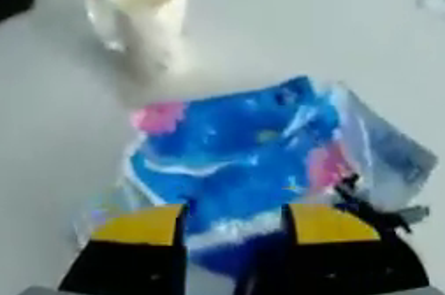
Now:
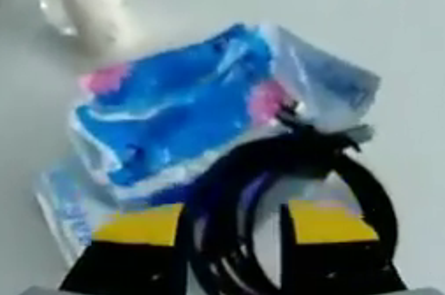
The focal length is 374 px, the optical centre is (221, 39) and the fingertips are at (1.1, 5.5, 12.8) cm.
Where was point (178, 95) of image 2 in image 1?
[241, 155]
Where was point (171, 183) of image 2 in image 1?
[224, 241]
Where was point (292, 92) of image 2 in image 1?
[354, 164]
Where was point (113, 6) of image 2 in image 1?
[170, 34]
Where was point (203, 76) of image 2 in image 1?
[263, 131]
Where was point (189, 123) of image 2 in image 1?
[246, 183]
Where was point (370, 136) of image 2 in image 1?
[421, 217]
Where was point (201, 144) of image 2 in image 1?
[257, 206]
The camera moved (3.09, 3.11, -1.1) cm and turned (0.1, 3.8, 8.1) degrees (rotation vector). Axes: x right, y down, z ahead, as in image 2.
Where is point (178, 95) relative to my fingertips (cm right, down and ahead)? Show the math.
Same point in image 1: (241, 155)
Lens distortion: small
With the camera's turn undone = (241, 155) rotated by (-0.1, -3.8, -8.1) degrees = (232, 153)
Parallax in y = 153 − 95 = 58 px
Pixels from centre = 153 − 39 = 114 px
Depth = (focal length × move down − pixels from centre × move ahead) / parallax = (374 × 3.11 − 114 × (-1.1)) / 58 = (1163.14 − (-125.4)) / 58 = 1288.54 / 58 = 22.2 cm
Right of the camera = (x − centre x) × depth / focal length = (178 − 221) × 22.2 / 374 = -2.6 cm
Down from the camera = (y − centre y) × depth / focal length = (95 − 39) × 22.2 / 374 = 3.3 cm
From the fingertips = (right, down, depth) − fingertips = (-2.6, 3.3, 22.2) − (1.1, 5.5, 12.8) = (-3.7, -2.2, 9.4) cm
Would closing now pinch that exact spot? no
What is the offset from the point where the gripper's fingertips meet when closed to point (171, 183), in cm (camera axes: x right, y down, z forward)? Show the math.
Same point in image 1: (224, 241)
Lens distortion: too large to triangulate
Estimated depth ≈ 19.2 cm
Right of the camera ≈ -2.7 cm
Down from the camera ≈ 7.9 cm
From the fingertips = (right, down, depth) − fingertips = (-2.7, 7.9, 19.2) − (1.1, 5.5, 12.8) = (-3.8, 2.4, 6.4) cm
Would closing now pinch that exact spot? no
